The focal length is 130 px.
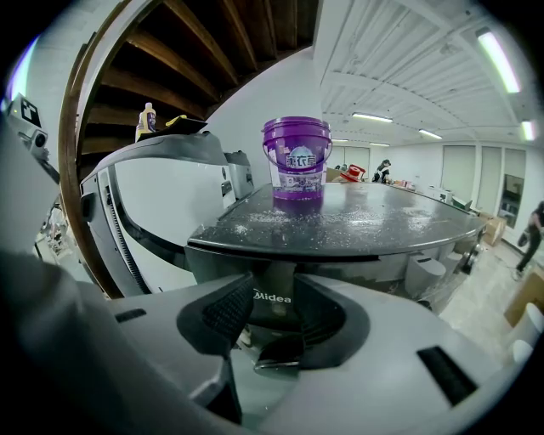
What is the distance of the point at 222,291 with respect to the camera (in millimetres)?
75

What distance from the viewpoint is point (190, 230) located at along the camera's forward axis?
34.6cm

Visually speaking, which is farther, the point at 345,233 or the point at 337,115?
the point at 337,115

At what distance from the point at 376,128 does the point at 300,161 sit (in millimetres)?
5784

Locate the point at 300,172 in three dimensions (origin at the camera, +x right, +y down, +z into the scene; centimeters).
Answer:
(5.6, -8.9, 26.4)

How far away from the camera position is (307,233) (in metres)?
0.140

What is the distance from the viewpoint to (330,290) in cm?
7.6

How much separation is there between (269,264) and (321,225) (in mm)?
82

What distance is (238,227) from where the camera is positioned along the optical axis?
0.542 feet

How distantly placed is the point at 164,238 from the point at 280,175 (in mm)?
382

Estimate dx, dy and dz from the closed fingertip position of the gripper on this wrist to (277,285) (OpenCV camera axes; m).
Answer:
(0.010, 0.019, 0.014)

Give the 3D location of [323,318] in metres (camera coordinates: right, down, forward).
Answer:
(0.035, 0.074, 0.074)

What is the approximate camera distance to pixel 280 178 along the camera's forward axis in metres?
0.290

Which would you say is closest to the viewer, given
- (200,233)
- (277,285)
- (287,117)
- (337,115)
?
(277,285)

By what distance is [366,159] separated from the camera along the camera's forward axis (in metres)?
5.240

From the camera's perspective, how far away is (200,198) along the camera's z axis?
0.366 metres

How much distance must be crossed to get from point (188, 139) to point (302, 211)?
1.390ft

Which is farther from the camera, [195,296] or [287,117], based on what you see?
[287,117]

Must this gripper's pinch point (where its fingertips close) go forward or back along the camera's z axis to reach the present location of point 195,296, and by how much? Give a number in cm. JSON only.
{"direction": "back", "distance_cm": 4.4}

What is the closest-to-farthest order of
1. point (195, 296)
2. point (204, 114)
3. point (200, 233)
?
1. point (195, 296)
2. point (200, 233)
3. point (204, 114)

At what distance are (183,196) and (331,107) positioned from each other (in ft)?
13.785

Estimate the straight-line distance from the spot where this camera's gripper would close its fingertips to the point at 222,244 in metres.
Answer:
0.057

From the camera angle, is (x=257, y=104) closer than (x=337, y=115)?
Yes

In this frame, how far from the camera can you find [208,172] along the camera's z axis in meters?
0.401

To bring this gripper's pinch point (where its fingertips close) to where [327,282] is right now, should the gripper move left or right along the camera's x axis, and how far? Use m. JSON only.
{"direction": "right", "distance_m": 0.049}

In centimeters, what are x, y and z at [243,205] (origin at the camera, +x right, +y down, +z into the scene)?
(-6.2, -1.9, 25.0)

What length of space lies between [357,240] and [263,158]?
1551 millimetres
